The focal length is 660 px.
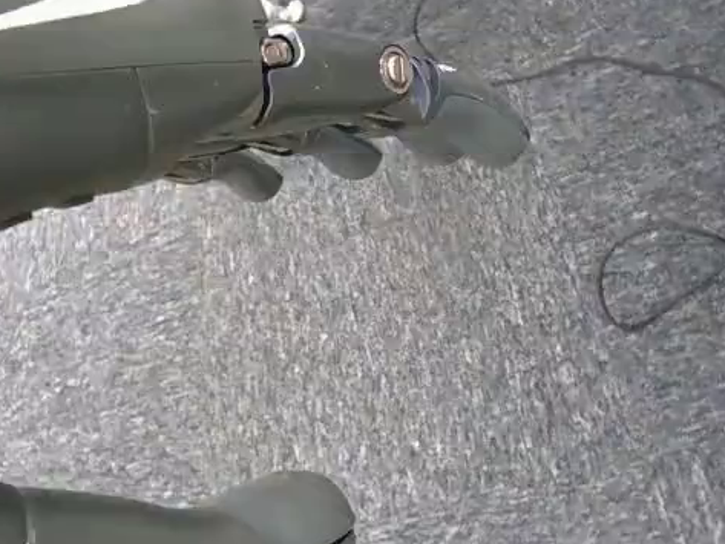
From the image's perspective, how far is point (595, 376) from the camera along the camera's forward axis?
600 millimetres

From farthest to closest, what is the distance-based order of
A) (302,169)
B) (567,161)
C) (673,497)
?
(302,169), (567,161), (673,497)

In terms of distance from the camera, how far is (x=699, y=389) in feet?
1.830

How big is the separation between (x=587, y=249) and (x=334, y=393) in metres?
0.301

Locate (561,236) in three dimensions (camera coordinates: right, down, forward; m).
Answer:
(0.200, -0.035, 0.666)

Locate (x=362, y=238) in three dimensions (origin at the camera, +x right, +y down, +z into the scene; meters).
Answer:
(0.000, -0.038, 0.772)

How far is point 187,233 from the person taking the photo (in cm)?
89.9

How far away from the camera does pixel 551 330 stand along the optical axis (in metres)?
0.635

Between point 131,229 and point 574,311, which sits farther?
point 131,229

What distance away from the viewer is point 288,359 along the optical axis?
2.472 ft

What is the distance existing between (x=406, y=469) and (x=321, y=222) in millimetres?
317

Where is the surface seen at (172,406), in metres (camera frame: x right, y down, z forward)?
(-0.233, 0.166, 0.801)

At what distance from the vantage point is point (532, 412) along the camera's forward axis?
0.611 m

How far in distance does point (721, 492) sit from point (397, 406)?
0.982ft

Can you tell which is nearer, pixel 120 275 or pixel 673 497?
pixel 673 497

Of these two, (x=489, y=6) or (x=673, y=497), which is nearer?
(x=673, y=497)

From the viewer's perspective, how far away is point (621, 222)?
64.5 centimetres

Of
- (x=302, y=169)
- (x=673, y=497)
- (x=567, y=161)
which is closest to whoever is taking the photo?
(x=673, y=497)

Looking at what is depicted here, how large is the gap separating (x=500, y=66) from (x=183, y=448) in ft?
1.908

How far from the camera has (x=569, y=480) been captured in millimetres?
575

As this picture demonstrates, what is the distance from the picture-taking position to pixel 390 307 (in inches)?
28.43

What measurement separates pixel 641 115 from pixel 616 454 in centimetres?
34.3

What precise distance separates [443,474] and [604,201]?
0.313 metres
